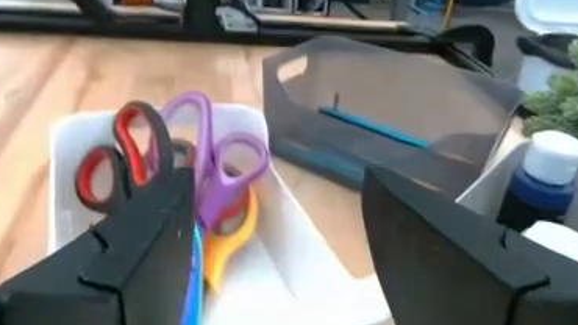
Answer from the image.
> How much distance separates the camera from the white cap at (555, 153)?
28.0 cm.
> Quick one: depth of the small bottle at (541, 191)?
28.6 cm.
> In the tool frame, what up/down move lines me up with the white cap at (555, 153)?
Down by 7.2 cm.
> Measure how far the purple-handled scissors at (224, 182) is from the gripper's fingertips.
19.9 cm.
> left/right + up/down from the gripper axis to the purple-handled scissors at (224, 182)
Left by 1.4 cm, down by 9.9 cm.
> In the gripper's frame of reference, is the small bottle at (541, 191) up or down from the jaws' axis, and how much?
Down by 9.5 cm.
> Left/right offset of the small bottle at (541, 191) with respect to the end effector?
Right by 16.9 cm.
